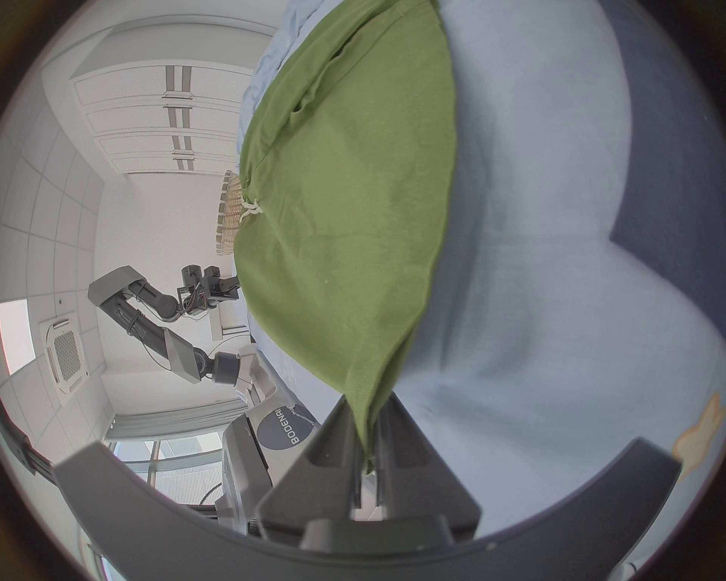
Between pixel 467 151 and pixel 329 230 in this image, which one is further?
pixel 329 230

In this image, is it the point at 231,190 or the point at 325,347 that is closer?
the point at 325,347

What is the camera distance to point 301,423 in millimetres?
206

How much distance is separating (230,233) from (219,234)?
0.034 metres

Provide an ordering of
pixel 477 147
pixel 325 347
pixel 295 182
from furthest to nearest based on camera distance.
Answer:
pixel 295 182 > pixel 325 347 > pixel 477 147

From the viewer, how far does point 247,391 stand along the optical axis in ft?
1.291

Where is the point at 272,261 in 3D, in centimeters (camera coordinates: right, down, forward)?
(-10.4, -3.5, 21.4)

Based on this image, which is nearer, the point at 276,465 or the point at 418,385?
the point at 418,385

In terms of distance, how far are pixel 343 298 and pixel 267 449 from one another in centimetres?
20.2

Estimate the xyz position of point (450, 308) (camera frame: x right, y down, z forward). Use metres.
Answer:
(0.039, 0.007, 0.083)

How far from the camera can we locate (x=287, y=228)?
0.599 ft

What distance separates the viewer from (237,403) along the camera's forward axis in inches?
110.50

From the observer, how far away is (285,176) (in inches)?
7.55

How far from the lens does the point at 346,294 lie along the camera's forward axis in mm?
122

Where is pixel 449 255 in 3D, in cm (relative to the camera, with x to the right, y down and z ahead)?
(3.8, -1.6, 8.0)

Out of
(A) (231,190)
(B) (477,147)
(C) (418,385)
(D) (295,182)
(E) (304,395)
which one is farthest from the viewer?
(A) (231,190)

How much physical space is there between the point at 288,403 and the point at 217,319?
11.141 ft

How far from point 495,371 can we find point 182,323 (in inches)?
151.41

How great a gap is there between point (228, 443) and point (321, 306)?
0.228 meters

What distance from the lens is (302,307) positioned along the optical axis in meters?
0.162

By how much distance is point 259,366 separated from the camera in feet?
1.284

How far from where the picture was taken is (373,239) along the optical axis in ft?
0.351

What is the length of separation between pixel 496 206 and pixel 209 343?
12.966 feet
